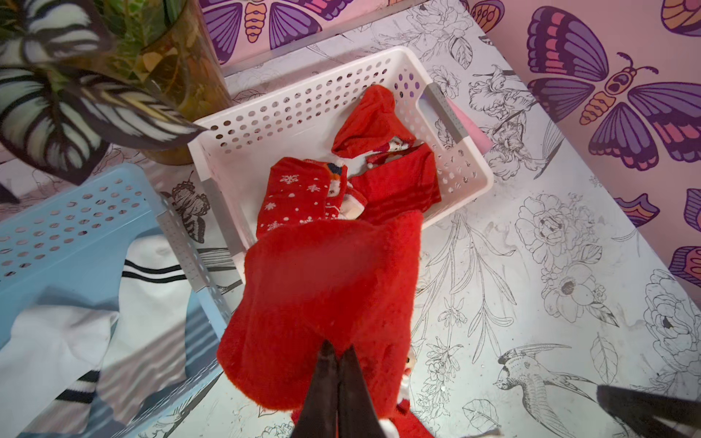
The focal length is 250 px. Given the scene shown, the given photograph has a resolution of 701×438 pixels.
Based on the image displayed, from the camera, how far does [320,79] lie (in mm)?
298

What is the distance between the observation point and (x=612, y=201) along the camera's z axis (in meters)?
0.400

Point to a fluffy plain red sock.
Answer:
(326, 273)

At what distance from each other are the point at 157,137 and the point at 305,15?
14.69 inches

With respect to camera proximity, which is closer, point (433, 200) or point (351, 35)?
point (433, 200)

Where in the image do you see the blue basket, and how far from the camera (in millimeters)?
(76,212), 252 millimeters

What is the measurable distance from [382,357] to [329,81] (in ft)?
0.995

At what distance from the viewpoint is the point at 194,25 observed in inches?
8.90

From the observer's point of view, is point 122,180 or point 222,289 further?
point 222,289

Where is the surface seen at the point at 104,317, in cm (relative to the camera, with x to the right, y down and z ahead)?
(-24.9, 10.3, 26.1)

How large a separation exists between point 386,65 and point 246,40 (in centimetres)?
22.7

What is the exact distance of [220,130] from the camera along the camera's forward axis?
11.23 inches

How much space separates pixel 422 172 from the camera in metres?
0.332

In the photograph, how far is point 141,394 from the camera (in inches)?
10.00

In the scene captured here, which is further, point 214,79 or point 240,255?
point 214,79

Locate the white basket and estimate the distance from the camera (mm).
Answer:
(292, 112), 322 mm

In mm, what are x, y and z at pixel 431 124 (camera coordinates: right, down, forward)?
(127, -114, 333)

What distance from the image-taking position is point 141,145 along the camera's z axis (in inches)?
5.97

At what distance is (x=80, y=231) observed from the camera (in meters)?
0.276

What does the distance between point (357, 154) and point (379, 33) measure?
254 mm
